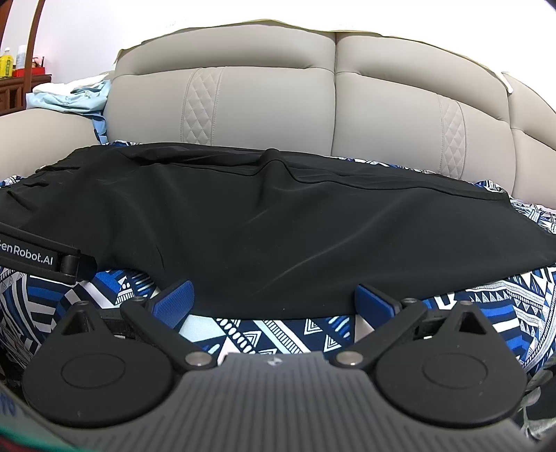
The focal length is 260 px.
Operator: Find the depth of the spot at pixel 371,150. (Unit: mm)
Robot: The camera is 568mm from the spot at pixel 371,150.
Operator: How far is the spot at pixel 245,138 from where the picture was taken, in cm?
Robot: Depth: 57.5cm.
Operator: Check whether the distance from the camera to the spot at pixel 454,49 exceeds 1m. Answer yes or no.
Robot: No
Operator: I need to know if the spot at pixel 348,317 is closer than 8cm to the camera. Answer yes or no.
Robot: No
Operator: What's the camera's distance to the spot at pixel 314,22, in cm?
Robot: I'd say 53.8cm.
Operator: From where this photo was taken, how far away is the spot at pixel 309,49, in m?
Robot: Its depth is about 0.553m.
